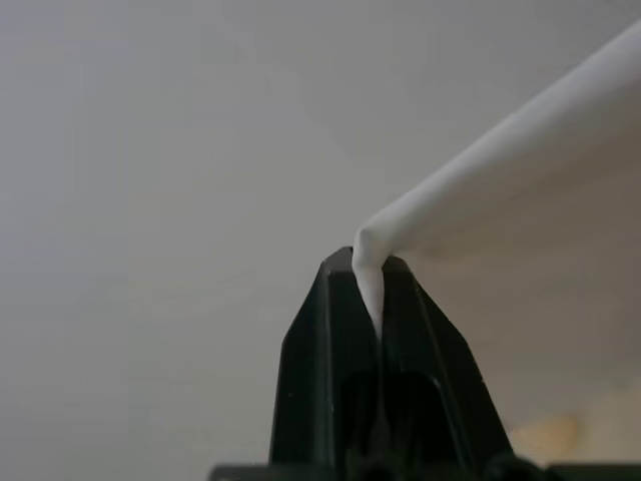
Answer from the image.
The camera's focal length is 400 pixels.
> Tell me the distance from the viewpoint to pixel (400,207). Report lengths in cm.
It's roughly 7.5 cm from the lens.
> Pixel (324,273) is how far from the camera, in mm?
It's 73 mm away.
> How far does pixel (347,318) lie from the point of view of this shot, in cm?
The depth is 6.5 cm.
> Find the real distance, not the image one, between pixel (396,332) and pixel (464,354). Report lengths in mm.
Looks like 11 mm.
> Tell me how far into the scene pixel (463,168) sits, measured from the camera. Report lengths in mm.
I'd estimate 73 mm.
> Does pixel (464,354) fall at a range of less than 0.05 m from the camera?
No
